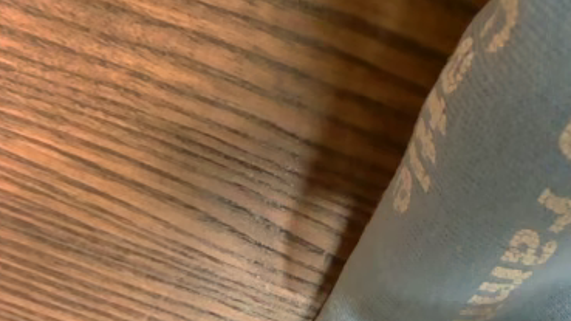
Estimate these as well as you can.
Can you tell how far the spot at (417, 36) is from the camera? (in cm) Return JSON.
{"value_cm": 8.6}
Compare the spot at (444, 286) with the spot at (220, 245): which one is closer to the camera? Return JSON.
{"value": "spot at (444, 286)"}
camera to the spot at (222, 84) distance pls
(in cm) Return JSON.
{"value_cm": 9.8}
